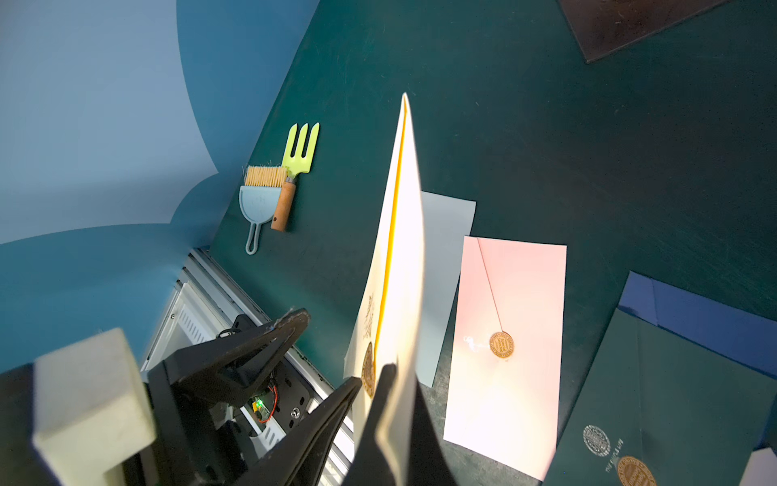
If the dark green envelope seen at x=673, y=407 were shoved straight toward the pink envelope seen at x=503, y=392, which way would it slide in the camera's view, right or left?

left

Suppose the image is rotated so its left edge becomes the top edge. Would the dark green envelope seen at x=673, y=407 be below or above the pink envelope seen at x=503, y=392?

below

